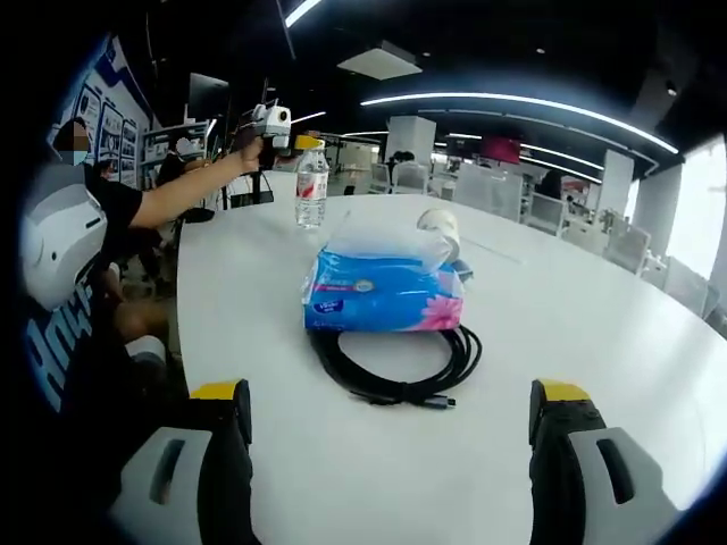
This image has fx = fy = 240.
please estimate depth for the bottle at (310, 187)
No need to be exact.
approx. 0.42 meters

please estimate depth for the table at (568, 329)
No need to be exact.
approx. 0.25 meters

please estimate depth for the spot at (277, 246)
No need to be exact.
approx. 0.40 meters

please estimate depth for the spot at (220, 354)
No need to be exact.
approx. 0.17 meters

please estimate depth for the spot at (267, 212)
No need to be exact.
approx. 0.62 meters

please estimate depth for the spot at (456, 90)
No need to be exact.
approx. 2.73 meters

